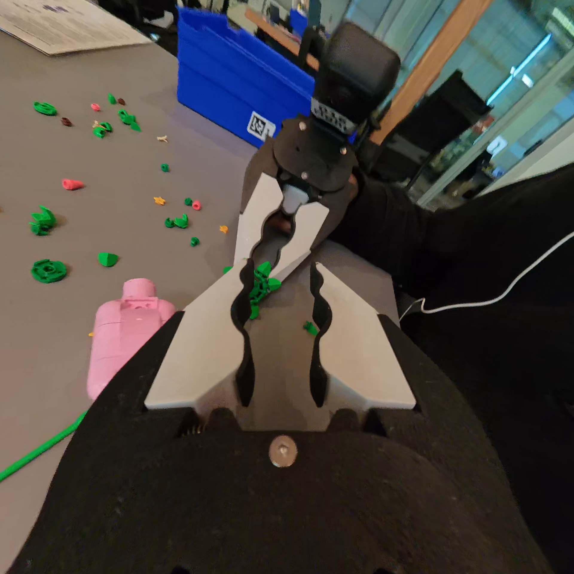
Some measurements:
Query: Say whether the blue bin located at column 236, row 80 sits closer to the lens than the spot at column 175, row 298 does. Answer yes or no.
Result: No.
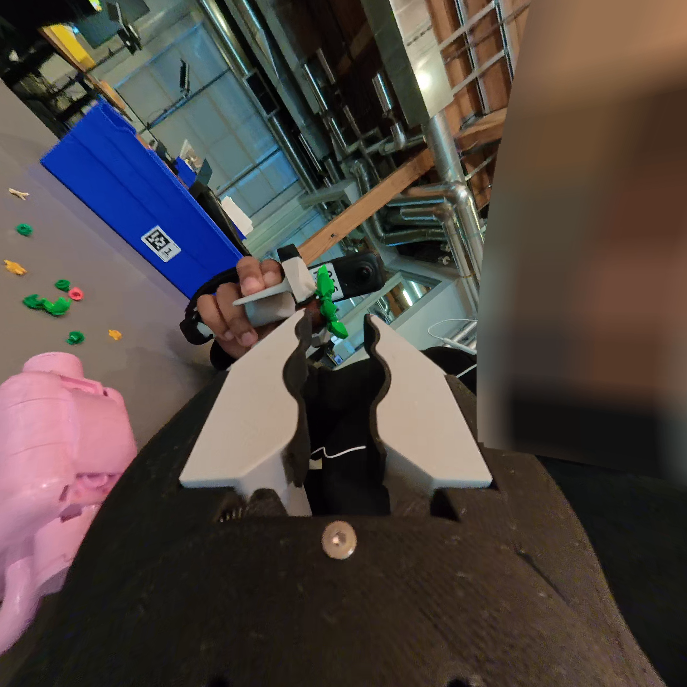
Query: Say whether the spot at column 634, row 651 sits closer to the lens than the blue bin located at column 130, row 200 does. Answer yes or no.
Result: Yes.
